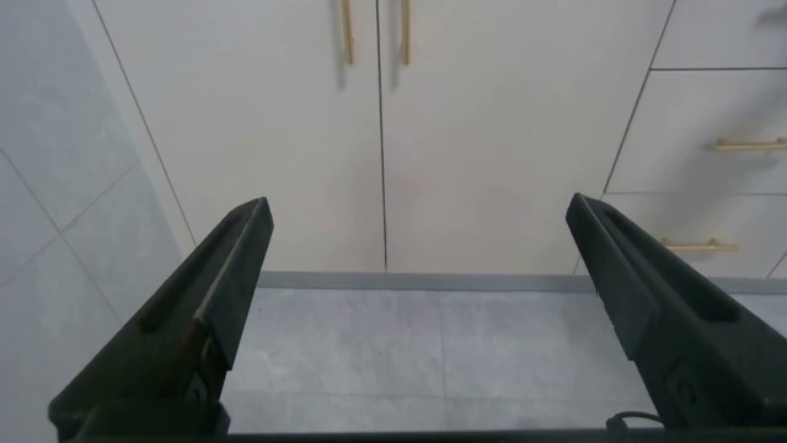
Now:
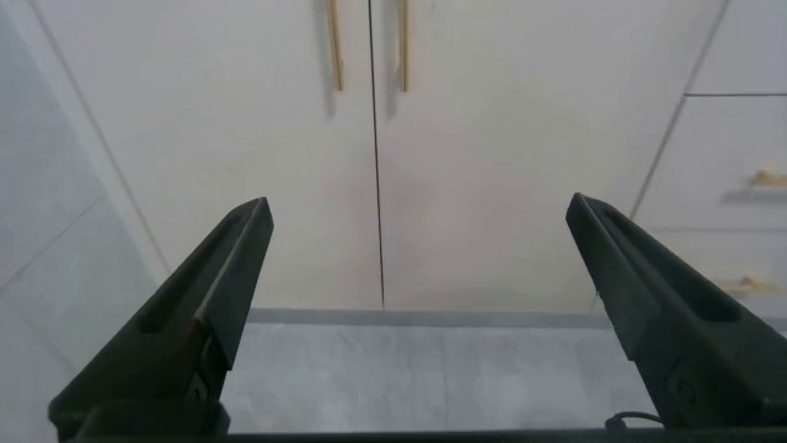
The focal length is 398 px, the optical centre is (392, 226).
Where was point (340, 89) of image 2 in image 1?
[350, 62]
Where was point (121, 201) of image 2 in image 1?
[152, 167]
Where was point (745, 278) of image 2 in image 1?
[711, 240]
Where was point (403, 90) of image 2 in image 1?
[406, 63]
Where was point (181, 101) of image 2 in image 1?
[211, 74]
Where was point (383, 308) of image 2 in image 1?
[385, 269]
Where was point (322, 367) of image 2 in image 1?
[330, 326]
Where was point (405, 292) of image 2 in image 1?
[405, 254]
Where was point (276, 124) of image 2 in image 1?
[293, 95]
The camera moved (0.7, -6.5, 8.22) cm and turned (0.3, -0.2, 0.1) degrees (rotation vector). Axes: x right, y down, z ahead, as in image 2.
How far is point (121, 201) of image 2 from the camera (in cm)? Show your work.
Match in image 1: (152, 167)
Lens distortion: small
Corrected for the turn = (152, 167) rotated by (-0.3, 0.2, -0.1) degrees = (154, 170)
Parallax in x = 154 - 121 = 33 px
Pixels from centre = 154 - 392 = -238 px
Depth = (focal length * move right - pixels from centre * move ahead) / parallax = (398 * 0.7 - (-238) * 8.22) / 33 = (278.6 - (-1956.36)) / 33 = 2234.96 / 33 = 67.7 cm
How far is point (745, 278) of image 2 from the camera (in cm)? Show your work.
Match in image 1: (711, 240)
Lens distortion: too large to triangulate
Depth by eye ≈ 74.0 cm
